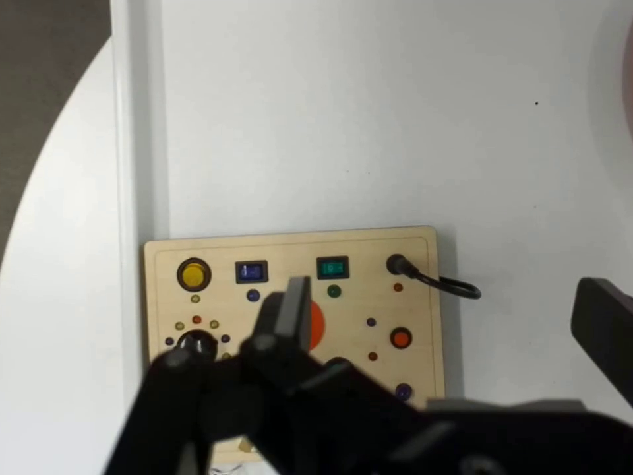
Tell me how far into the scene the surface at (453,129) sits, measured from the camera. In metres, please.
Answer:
Estimated at 0.341 metres.
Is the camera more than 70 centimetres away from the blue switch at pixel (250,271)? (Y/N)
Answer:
N.
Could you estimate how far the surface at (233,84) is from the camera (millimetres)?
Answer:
I'd say 361 millimetres.
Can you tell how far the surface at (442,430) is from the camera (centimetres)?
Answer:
It's roughly 8.0 centimetres from the lens.
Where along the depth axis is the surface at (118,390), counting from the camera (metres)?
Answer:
I'd say 0.372 metres.
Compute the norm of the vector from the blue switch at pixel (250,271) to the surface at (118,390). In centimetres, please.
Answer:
Close to 14.3 centimetres.
